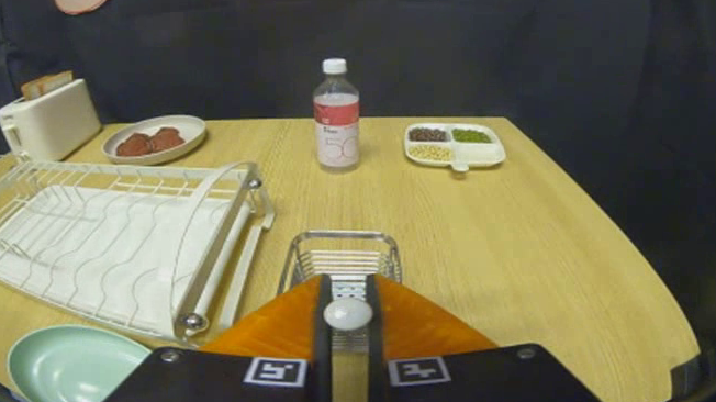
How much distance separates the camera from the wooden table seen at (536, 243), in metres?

~0.368 metres.

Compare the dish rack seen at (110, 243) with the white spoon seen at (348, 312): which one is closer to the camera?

The white spoon.

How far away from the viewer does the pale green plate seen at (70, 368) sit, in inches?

~6.9 inches.

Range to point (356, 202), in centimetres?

~43.6 centimetres.

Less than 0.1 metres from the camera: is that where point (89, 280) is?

Nope.

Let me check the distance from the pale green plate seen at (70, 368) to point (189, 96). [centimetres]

~64.1 centimetres.

